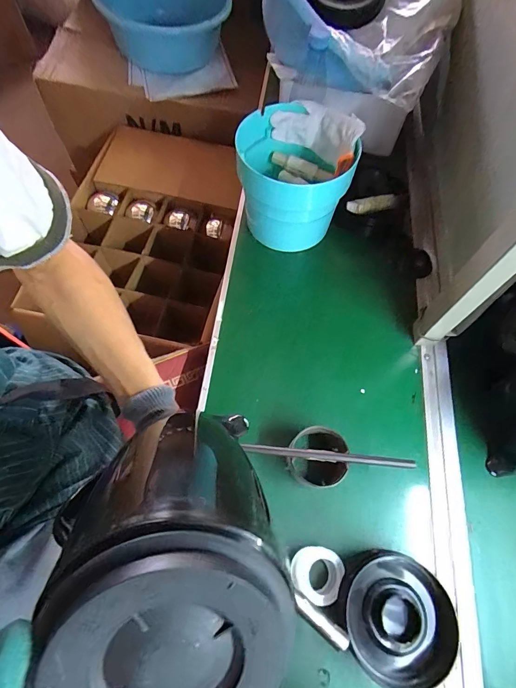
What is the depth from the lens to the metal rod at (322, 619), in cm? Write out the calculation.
Edges: (294, 597), (348, 647)
Physical span across the line of sight ≈ 7.7 cm
Span in the image = √((348 - 294)² + (647 - 597)²) = 74 px
Focal length ≈ 360 px
Distance = focal length × physical span / span in the image = 360 × 7.7 / 74 = 37.5 cm
